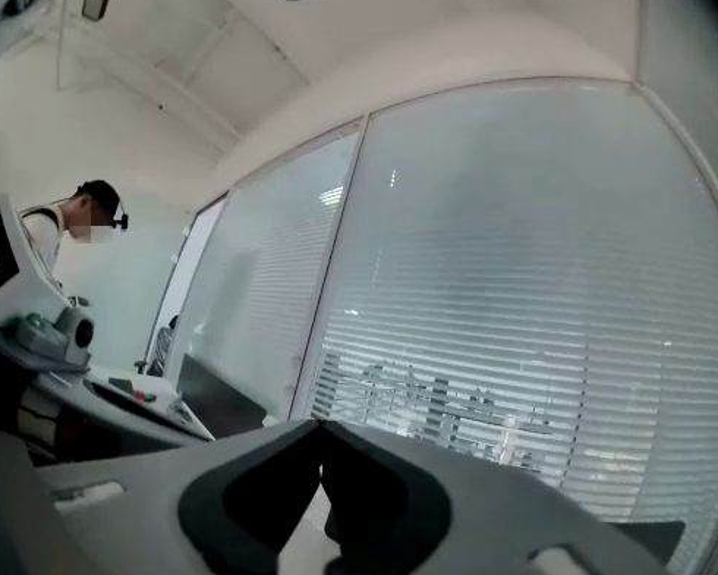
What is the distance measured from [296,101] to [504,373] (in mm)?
2596

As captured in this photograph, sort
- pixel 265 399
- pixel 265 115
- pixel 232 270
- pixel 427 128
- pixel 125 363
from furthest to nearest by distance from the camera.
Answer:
1. pixel 265 115
2. pixel 125 363
3. pixel 232 270
4. pixel 427 128
5. pixel 265 399

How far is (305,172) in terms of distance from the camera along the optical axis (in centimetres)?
106.2

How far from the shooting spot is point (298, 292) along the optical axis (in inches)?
28.56

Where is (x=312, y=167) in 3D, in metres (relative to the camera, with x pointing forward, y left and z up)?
(1.046, 0.218, 0.611)

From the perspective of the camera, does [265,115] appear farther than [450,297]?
Yes

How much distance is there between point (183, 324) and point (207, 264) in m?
0.422

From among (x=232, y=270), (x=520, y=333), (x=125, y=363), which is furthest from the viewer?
(x=125, y=363)

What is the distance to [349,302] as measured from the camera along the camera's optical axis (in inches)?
23.86

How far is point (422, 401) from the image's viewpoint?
1.359 feet

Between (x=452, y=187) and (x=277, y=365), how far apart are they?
2.440 feet

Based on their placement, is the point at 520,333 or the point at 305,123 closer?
the point at 520,333

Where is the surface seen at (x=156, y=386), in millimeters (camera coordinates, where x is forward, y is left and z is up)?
(835, 1100, -533)

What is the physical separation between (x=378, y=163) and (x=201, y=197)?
2253mm

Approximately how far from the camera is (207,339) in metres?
0.905

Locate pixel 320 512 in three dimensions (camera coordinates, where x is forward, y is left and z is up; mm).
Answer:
(383, 74, -552)

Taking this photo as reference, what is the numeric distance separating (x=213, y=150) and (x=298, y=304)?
2704 millimetres

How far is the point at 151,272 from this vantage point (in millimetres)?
1555

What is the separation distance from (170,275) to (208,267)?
3.303 feet

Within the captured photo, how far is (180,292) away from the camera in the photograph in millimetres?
1549

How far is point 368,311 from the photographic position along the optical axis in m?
0.567

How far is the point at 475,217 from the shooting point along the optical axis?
52.7 centimetres

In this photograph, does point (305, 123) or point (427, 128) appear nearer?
point (427, 128)
